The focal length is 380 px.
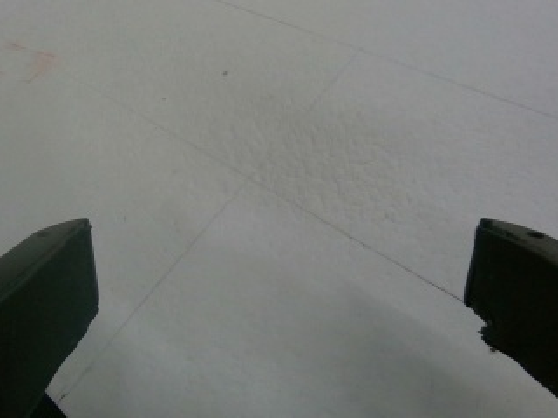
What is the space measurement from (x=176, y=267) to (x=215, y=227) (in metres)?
0.023

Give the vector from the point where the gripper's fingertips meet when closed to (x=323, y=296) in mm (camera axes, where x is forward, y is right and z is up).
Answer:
(28, 17, -24)

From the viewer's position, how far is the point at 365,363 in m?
0.129

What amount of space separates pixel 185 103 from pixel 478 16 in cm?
15.8

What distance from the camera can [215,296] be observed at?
0.142 m

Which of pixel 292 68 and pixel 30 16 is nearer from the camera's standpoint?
pixel 292 68

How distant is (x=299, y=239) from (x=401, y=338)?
1.98 inches

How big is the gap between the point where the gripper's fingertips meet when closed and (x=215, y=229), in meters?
0.049

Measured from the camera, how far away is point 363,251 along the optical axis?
0.148 metres

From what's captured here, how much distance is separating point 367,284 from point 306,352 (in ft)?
0.109

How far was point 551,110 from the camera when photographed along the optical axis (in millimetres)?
174

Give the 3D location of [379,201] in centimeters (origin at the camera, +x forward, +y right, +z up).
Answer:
(15.7, 4.0, 0.3)

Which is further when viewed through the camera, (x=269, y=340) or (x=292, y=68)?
(x=292, y=68)

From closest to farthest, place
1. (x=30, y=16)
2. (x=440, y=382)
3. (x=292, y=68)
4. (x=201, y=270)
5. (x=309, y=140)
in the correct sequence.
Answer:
(x=440, y=382) < (x=201, y=270) < (x=309, y=140) < (x=292, y=68) < (x=30, y=16)

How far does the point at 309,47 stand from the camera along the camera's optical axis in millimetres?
202

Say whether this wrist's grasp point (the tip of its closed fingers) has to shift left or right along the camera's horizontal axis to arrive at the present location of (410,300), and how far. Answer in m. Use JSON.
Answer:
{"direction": "right", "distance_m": 0.048}

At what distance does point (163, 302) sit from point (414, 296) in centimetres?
9.2

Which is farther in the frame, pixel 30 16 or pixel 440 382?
pixel 30 16

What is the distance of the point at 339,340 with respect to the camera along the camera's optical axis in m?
0.133

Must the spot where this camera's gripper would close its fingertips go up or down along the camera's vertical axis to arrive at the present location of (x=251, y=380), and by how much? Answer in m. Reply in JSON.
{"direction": "down", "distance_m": 0.050}

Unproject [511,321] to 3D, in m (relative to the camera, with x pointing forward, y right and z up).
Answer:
(0.083, 0.048, -0.023)

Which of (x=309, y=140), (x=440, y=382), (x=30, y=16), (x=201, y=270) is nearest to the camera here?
(x=440, y=382)

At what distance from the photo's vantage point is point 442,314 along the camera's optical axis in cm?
13.6

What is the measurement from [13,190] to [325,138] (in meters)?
0.151

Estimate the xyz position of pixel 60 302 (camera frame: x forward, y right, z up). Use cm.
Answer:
(7.1, -4.3, -1.9)

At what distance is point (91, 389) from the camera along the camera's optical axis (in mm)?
129

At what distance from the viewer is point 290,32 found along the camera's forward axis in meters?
0.209
